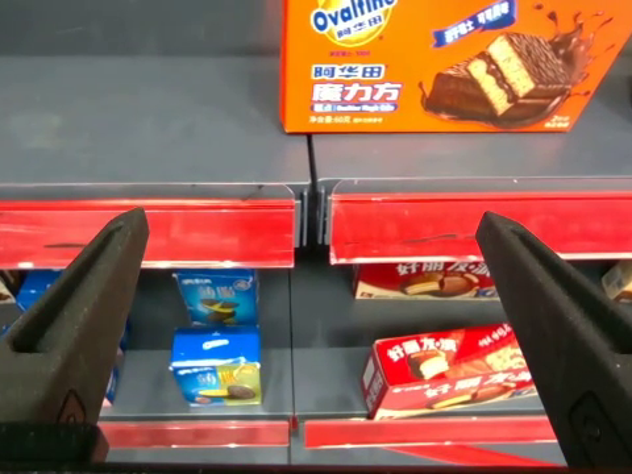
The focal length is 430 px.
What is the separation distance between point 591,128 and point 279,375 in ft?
1.499

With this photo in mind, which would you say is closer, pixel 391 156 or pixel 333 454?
pixel 391 156

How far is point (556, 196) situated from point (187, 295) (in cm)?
43.2

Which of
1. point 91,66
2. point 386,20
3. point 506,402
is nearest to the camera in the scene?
point 386,20

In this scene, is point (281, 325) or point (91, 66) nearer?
point (91, 66)

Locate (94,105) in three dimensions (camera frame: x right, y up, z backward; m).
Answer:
(-0.145, 0.086, -0.269)

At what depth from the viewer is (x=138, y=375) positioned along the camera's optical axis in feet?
1.819

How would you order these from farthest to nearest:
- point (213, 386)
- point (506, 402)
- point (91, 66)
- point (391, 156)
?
1. point (506, 402)
2. point (213, 386)
3. point (91, 66)
4. point (391, 156)

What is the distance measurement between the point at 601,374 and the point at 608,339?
11 mm

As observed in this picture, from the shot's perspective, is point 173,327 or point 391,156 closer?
point 391,156

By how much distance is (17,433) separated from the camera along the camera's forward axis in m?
0.058

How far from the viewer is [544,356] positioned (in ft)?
0.318

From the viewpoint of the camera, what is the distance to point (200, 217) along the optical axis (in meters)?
0.225

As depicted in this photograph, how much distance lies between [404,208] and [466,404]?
424 mm

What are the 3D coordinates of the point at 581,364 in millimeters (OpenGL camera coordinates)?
(50, -24, -84)

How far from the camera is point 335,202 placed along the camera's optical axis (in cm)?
22.7

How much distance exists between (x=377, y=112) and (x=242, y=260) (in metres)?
0.112

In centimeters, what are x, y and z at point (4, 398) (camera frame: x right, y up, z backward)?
(-4.9, -2.6, -6.4)

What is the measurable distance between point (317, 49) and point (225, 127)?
0.252ft

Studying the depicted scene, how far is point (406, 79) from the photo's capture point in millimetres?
232

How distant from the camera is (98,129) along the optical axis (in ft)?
0.834

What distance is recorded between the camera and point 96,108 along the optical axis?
267mm

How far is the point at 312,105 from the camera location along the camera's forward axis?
0.786 ft
